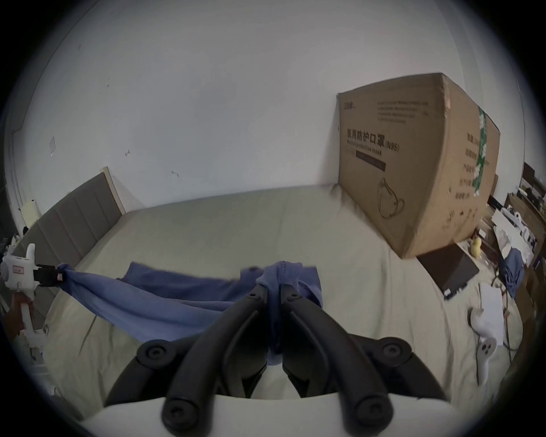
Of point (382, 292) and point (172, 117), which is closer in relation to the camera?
point (382, 292)

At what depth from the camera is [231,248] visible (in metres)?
0.48

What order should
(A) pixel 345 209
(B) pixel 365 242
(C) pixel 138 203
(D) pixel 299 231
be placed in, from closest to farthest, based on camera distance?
(B) pixel 365 242, (D) pixel 299 231, (A) pixel 345 209, (C) pixel 138 203

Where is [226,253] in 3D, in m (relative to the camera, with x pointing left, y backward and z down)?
(0.137, -0.460, 0.104)

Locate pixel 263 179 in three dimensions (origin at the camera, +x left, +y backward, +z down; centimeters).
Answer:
(5.0, -85.5, -21.1)

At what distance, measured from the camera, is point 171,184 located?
83.5 centimetres

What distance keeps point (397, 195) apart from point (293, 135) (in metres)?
0.56

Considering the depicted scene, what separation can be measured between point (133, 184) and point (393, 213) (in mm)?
1378

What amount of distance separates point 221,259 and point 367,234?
468mm

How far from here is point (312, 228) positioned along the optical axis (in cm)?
53.3

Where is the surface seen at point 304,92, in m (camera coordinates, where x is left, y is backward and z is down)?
(-0.155, -0.616, -0.605)

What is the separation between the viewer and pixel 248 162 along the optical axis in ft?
2.63

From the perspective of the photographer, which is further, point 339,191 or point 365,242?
point 339,191

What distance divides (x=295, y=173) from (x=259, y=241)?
0.49m

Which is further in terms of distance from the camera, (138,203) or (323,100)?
(138,203)

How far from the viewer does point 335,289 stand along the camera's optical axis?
1.074 ft

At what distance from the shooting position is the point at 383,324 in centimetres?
23.0

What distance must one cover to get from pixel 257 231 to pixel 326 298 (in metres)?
0.31

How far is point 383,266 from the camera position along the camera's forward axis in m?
0.36

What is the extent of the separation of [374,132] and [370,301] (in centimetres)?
51.7

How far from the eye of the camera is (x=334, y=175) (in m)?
0.86

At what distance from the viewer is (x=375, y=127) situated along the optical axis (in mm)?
419

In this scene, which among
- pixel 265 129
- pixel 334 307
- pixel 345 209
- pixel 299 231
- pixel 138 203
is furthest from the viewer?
pixel 138 203
